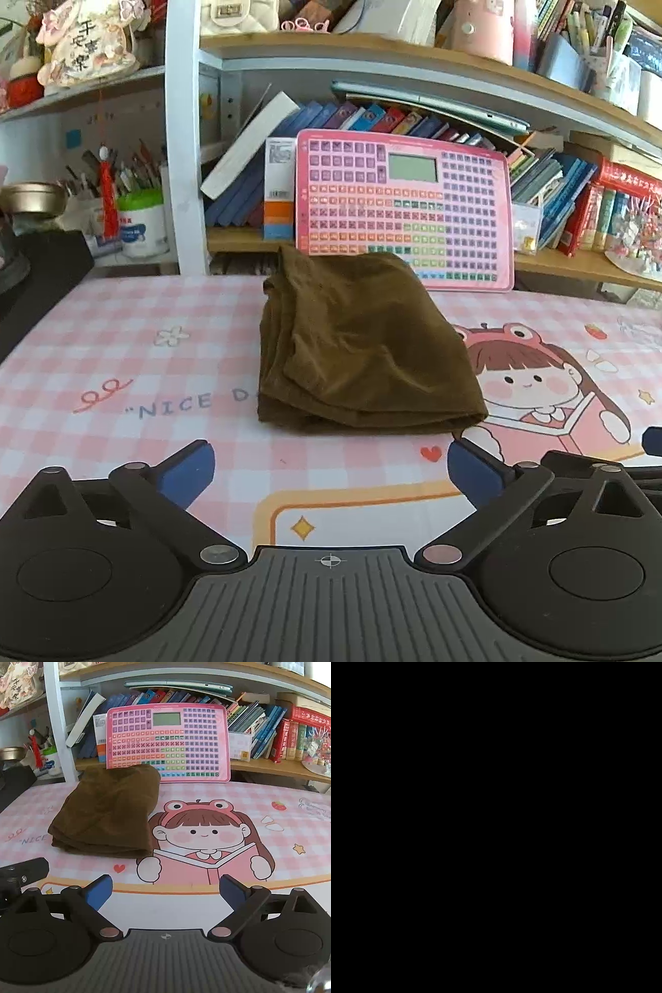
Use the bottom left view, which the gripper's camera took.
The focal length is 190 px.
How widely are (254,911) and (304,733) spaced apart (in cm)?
68.5

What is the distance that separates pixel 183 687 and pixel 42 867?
47.0 centimetres

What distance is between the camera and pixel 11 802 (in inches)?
17.77

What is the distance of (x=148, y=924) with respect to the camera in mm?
190

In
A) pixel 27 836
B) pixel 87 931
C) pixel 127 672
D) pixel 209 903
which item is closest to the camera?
pixel 87 931

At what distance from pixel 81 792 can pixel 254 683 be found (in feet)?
2.041

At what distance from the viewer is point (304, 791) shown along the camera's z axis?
43.0cm

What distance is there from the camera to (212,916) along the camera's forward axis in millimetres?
193

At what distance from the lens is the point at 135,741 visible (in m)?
0.432

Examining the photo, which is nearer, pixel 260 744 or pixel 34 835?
pixel 34 835

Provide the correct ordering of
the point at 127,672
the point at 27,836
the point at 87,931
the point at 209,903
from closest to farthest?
1. the point at 87,931
2. the point at 209,903
3. the point at 27,836
4. the point at 127,672

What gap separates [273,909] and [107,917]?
182 millimetres

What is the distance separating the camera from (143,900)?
8.42 inches

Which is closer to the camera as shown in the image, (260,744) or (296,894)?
(296,894)

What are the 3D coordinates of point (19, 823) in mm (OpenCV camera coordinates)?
(-348, -11, 357)

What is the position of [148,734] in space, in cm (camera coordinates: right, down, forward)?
(-4.3, -22.9, 42.8)

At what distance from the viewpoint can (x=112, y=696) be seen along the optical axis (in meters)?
0.438

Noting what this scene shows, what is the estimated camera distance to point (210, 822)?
1.083 feet

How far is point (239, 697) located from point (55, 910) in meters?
0.578

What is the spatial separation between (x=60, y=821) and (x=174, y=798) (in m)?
0.231

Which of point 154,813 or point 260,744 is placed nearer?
point 154,813

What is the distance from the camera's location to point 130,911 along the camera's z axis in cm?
20.2

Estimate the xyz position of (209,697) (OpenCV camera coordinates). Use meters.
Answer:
(0.118, -0.354, 0.418)
